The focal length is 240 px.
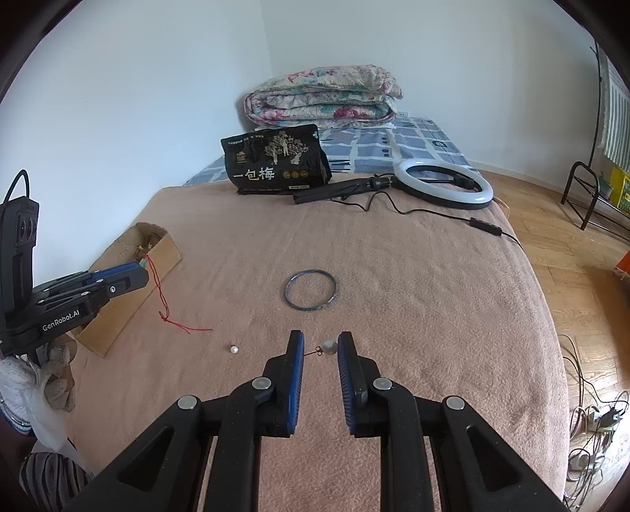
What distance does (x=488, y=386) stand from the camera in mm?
194

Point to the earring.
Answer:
(329, 347)

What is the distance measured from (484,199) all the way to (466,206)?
56mm

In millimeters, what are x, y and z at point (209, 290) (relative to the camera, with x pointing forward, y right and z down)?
(344, -163, 26)

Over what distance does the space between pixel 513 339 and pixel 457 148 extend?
2.796 ft

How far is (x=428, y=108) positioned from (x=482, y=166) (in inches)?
22.05

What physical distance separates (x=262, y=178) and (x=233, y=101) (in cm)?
82.3

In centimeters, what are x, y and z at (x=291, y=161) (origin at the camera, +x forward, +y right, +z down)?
(46.5, -5.2, -23.3)

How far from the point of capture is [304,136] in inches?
16.74

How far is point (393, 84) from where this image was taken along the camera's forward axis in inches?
31.03

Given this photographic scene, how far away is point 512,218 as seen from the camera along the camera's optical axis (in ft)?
3.009

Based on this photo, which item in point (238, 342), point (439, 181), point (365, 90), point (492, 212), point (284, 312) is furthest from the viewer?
point (365, 90)

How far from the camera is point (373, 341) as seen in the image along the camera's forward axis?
0.851 ft

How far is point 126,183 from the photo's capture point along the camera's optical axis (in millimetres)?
530

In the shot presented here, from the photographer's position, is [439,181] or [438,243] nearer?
[438,243]

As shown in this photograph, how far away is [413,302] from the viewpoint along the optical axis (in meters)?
0.287

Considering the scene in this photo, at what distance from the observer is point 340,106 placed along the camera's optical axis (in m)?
0.924

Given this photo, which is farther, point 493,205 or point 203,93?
point 203,93
